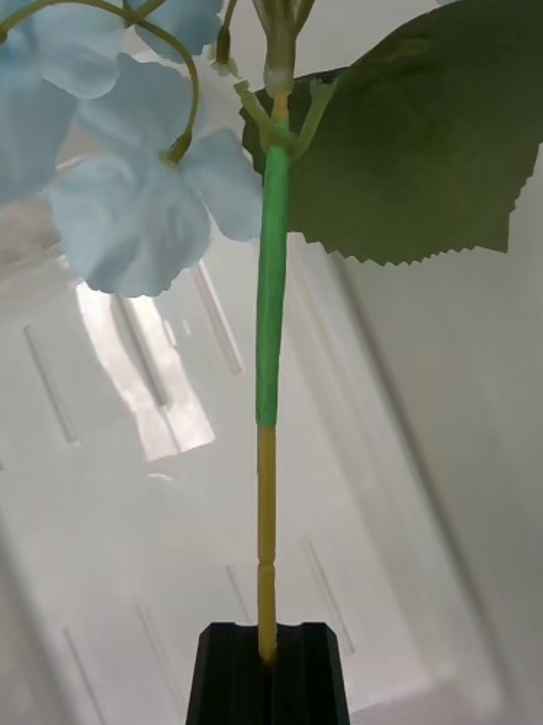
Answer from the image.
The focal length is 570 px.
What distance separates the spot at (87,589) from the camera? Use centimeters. 35.0 centimeters
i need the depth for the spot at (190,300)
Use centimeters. 34.3 centimeters
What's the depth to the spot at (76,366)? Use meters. 0.348 meters
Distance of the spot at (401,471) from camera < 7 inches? no
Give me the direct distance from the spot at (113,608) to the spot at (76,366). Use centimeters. 15.0 centimeters
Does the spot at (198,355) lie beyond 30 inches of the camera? no
